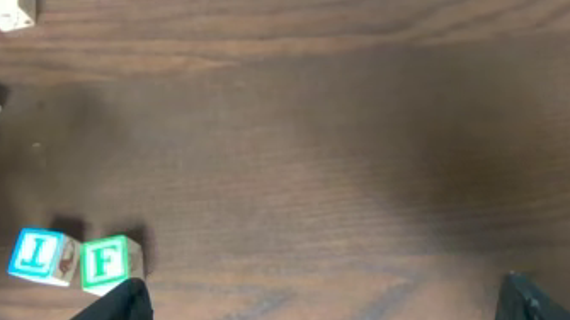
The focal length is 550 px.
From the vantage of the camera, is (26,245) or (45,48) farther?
(45,48)

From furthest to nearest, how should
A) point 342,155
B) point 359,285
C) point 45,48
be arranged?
point 45,48 → point 342,155 → point 359,285

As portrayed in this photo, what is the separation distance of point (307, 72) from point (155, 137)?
0.125 m

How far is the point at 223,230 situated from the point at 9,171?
0.571 ft

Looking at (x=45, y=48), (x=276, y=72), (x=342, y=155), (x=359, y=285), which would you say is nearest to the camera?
(x=359, y=285)

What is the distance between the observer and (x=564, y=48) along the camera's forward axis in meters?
0.408

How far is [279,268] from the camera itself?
376 mm

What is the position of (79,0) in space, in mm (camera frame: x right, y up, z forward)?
(-177, 138, 478)

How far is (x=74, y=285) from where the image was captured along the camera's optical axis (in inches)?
15.33

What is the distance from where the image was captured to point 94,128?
431 mm

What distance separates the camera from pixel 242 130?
41.6 cm

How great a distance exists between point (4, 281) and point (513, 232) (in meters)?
0.350

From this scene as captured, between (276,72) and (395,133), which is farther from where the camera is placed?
(276,72)

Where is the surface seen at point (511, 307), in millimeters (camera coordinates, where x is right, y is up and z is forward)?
(37, -24, 89)

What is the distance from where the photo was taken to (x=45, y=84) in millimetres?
451

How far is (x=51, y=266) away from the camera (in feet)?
1.199

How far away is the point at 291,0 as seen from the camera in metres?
0.453

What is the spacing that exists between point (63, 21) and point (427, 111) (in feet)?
1.025

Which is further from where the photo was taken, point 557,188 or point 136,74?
point 136,74

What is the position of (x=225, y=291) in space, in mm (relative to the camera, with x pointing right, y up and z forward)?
(-39, -87, 376)

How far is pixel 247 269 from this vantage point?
1.244 feet

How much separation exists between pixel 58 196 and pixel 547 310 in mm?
393

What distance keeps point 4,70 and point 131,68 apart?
0.356ft
